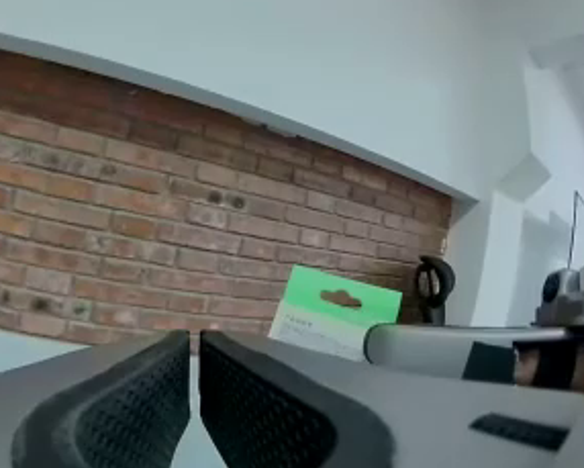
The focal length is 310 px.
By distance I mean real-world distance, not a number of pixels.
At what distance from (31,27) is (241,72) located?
47.0 centimetres

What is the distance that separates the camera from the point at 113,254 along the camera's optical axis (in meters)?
0.649

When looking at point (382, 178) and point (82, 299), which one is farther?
point (382, 178)

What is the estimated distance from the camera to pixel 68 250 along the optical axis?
1.920 ft

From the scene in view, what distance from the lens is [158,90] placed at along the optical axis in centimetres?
65.3

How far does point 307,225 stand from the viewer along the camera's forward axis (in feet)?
3.168

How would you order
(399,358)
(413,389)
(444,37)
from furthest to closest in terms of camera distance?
(444,37)
(399,358)
(413,389)

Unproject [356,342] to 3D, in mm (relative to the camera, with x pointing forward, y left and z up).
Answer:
(193, -40, -65)

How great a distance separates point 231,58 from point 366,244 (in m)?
0.767

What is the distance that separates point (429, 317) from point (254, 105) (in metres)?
0.815

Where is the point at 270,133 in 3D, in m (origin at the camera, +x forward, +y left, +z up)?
(0.854, 0.053, 0.283)

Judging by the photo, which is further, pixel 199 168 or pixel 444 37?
pixel 444 37

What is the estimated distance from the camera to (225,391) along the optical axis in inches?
3.88

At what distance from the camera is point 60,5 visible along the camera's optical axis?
0.384 meters

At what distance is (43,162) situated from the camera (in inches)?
20.59

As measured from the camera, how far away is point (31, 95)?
0.478 m

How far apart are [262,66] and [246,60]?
0.045 meters

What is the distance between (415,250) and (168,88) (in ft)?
3.655

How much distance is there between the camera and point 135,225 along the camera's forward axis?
2.205 feet

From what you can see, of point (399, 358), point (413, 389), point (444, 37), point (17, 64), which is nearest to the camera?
point (413, 389)

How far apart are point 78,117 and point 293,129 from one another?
0.545 m

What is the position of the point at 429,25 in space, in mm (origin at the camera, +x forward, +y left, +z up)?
(1065, -591, 772)

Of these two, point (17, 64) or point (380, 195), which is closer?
point (17, 64)
